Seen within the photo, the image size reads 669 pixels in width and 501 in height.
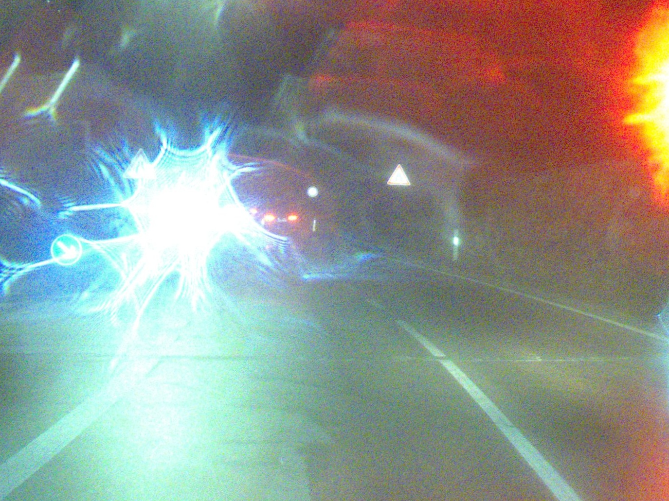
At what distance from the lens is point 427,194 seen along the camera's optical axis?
196 feet

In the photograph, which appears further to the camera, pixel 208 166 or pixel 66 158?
pixel 208 166

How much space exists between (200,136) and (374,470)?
31.7 m

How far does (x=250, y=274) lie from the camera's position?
41381mm

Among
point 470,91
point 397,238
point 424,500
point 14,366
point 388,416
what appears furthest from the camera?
point 470,91

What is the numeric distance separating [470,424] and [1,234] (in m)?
22.2

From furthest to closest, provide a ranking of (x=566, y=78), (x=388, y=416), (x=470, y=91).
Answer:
(x=470, y=91) > (x=566, y=78) > (x=388, y=416)

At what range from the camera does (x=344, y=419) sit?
12413mm

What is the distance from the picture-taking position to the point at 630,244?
30116 millimetres

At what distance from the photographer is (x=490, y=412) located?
42.4ft

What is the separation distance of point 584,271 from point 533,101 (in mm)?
23780

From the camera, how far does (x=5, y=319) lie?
33.0 metres

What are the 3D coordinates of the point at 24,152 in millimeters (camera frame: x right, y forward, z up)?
(-6135, 33144, 1921)

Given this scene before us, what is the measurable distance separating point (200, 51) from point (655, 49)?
1216cm

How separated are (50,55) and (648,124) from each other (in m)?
17.6

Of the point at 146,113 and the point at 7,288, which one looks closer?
the point at 7,288

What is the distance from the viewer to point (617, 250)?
31411 mm

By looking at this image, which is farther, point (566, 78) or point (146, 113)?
point (566, 78)

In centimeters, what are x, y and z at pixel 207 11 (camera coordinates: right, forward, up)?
(-310, 4085, 580)

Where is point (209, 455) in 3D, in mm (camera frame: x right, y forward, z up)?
(-787, 10558, -1285)

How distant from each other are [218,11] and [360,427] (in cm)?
2962

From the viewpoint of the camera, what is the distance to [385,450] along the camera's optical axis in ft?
35.5

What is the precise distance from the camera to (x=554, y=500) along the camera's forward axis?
29.6 feet
